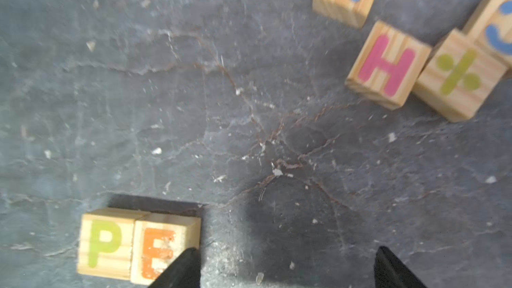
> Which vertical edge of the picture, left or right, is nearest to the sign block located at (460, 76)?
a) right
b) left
a
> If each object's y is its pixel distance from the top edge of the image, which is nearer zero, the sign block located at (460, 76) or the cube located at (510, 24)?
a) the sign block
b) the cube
b
